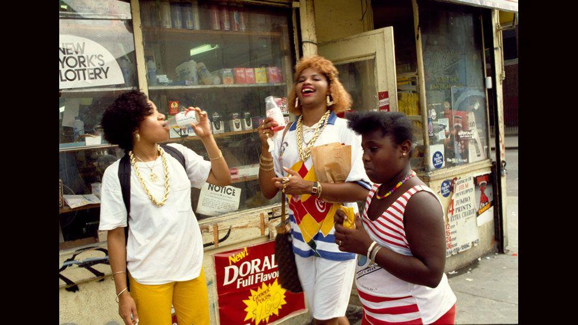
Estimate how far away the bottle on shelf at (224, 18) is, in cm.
407.8
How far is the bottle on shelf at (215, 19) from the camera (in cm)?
403.1
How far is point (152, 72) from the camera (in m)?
3.68
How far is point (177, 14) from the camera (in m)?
3.83
